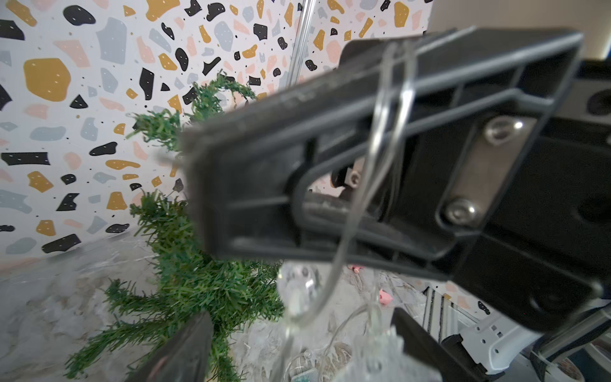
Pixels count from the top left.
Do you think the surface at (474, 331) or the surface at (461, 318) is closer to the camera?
surface at (474, 331)
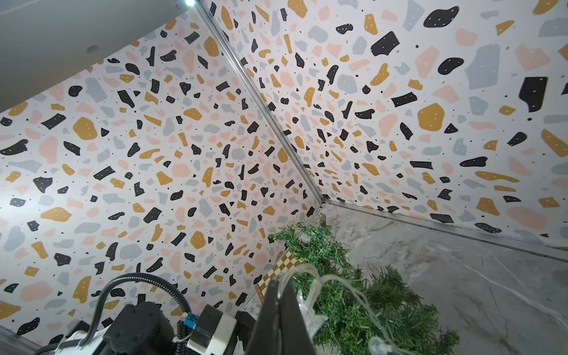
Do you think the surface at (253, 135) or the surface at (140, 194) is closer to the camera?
surface at (140, 194)
